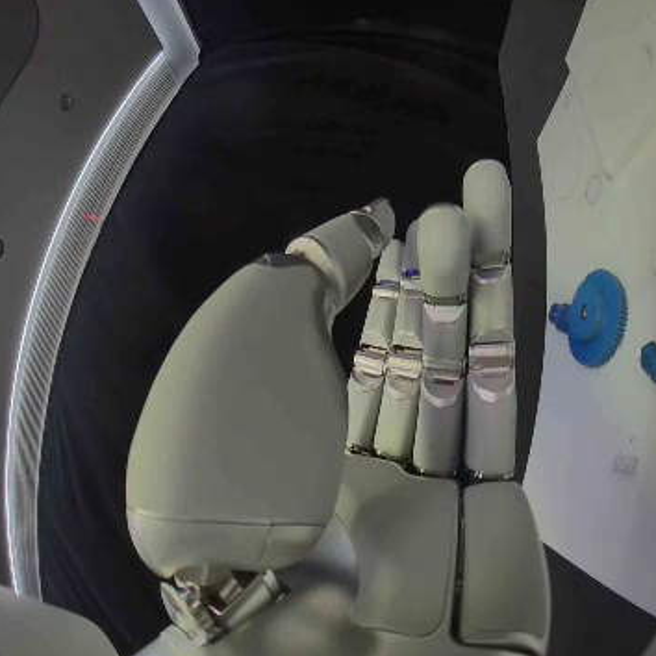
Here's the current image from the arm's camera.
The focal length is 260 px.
Pick the farther one: point [126, 158] or point [310, 195].
Options: point [126, 158] | point [310, 195]
Answer: point [126, 158]
How far away does point [234, 254] sit from the point where this was shot?
Options: 1030 mm | 731 mm | 519 mm
Answer: 731 mm
depth from camera for point [423, 143]
Options: 1066 mm | 688 mm | 1652 mm | 444 mm
Answer: 688 mm
depth from camera for point [102, 377]
Options: 490 mm | 756 mm
Answer: 756 mm
how far away is point [423, 143] from point [234, 254]
Options: 664 mm | 1377 mm | 956 mm
Answer: 664 mm
What's the z-distance of point [149, 321] from the camera?
Options: 72 mm | 753 mm | 157 mm | 344 mm
Answer: 753 mm
Determine whether point [262, 134] is located at a distance greater than 1100 mm from the camera.
Options: Yes | No
Answer: No
